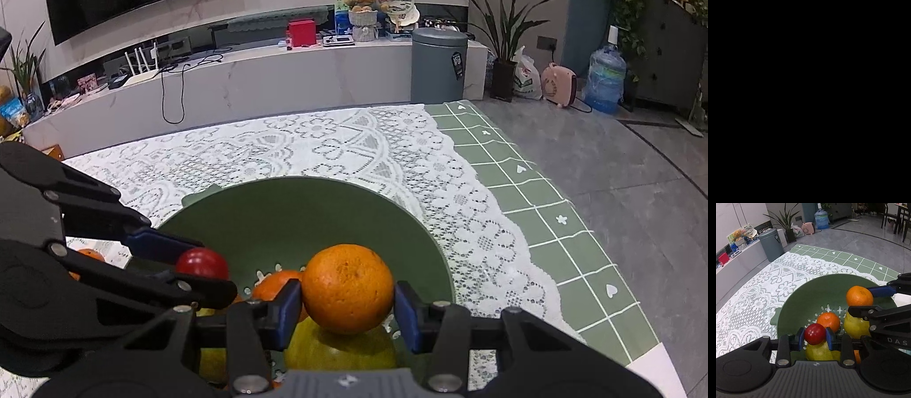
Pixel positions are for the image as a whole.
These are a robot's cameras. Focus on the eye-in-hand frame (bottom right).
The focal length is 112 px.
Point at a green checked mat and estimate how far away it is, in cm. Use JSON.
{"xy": [846, 258], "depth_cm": 39.3}
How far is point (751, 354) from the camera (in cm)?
6.1
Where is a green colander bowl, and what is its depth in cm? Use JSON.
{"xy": [809, 293], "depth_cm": 22.4}
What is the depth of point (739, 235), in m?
1.044
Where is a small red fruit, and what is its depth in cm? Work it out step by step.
Pixel: (815, 333)
Edges: (815, 323), (815, 345)
Apparent span = 345 − 323 = 22 px
True span ≈ 2.9 cm
Distance = focal length × true span ÷ apparent span = 112 × 2.9 ÷ 22 = 14.8 cm
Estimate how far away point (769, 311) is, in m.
0.293
